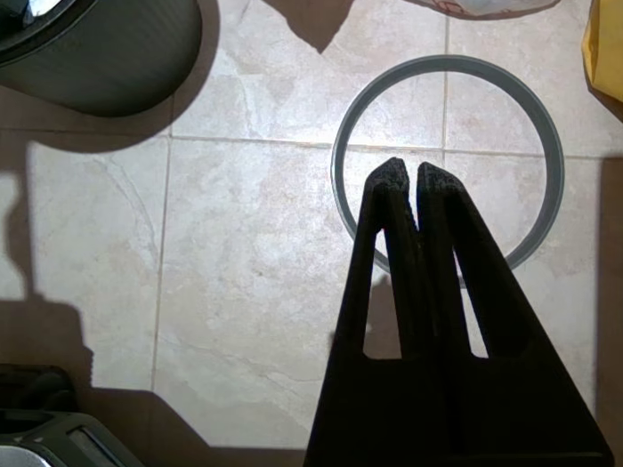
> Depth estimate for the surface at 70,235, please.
Depth: 0.653 meters.
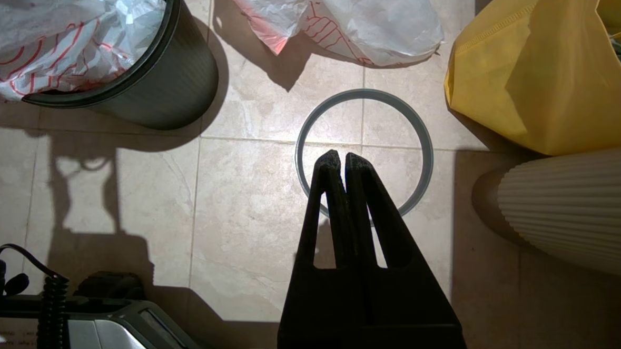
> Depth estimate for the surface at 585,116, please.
Depth: 0.383 meters.
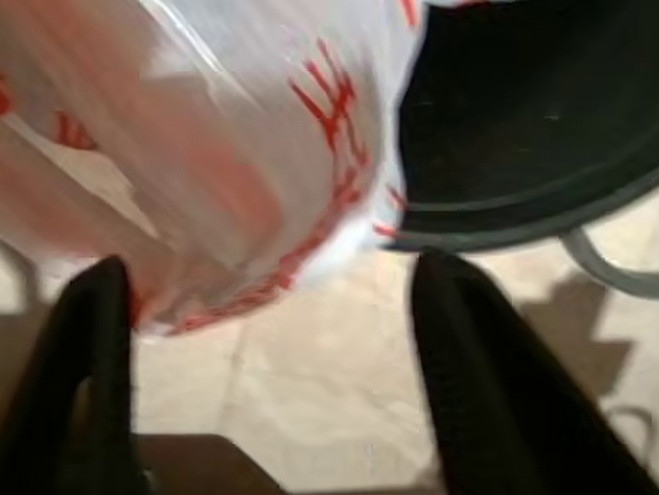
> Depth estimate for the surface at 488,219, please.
Depth: 0.287 meters.
